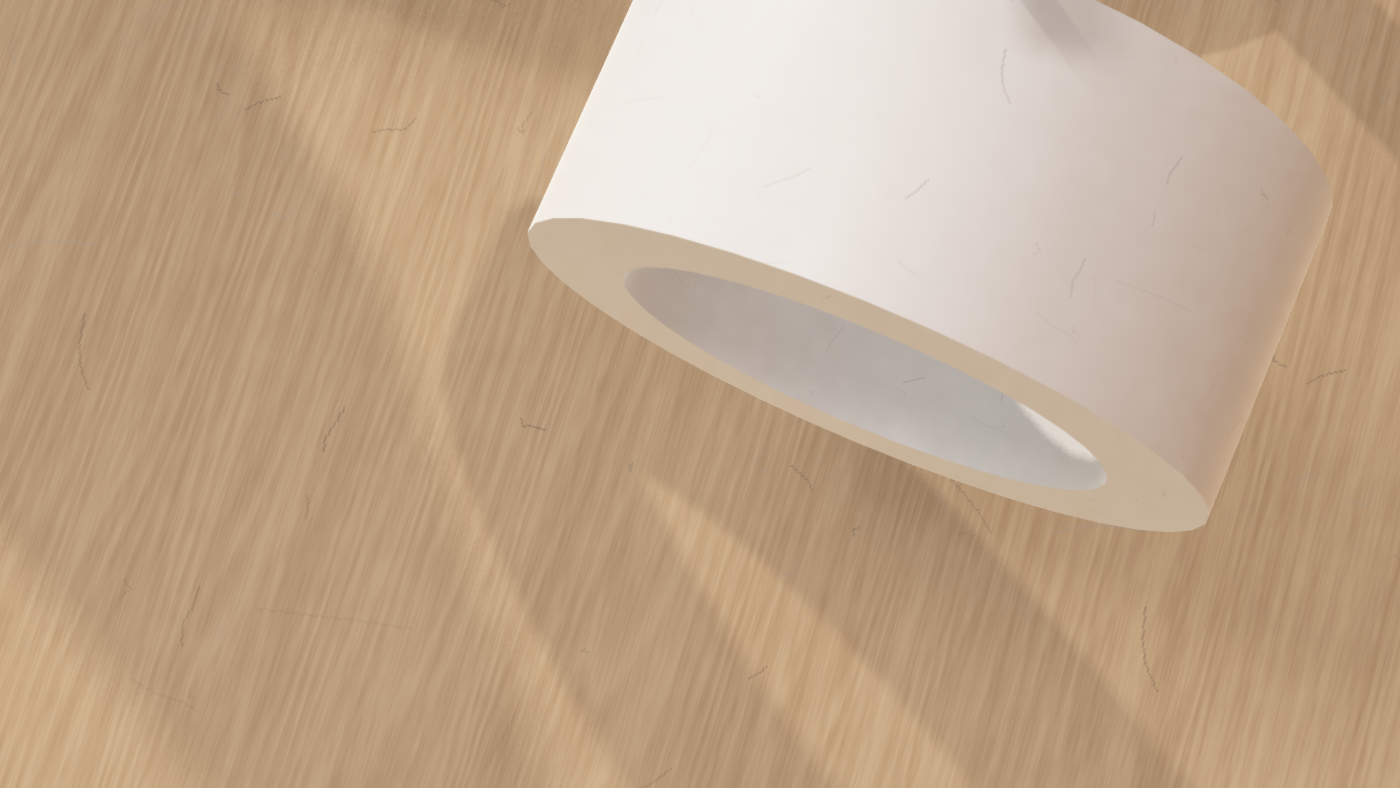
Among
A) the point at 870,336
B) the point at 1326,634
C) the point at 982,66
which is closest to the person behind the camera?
the point at 982,66

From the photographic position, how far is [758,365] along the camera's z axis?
0.400 m

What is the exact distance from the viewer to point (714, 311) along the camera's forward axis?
1.294ft

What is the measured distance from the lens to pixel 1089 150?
0.318 m

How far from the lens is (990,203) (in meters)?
0.315

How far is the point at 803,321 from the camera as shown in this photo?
402 mm

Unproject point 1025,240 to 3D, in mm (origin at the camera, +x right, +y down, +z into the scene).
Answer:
(41, -19, 315)

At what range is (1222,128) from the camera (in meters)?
0.326

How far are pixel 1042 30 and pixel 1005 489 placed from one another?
10.2cm

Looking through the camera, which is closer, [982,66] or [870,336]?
[982,66]

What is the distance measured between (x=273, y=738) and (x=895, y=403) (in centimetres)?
16.5

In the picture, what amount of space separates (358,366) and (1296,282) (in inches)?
8.78

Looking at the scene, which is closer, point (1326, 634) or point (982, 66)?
point (982, 66)

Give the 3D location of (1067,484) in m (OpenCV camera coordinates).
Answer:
(0.056, 0.014, 0.378)

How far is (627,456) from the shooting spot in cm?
50.1

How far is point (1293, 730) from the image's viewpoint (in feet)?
1.556

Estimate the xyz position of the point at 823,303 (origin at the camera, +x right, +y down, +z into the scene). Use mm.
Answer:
(16, -12, 324)

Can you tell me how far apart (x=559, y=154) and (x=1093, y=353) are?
21.8cm

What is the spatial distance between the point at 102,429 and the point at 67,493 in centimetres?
1.5

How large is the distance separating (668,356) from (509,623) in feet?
0.204

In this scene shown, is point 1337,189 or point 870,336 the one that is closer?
point 870,336

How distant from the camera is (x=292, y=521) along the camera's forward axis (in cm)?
50.7

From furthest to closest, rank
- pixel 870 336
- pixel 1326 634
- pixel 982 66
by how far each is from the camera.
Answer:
1. pixel 1326 634
2. pixel 870 336
3. pixel 982 66
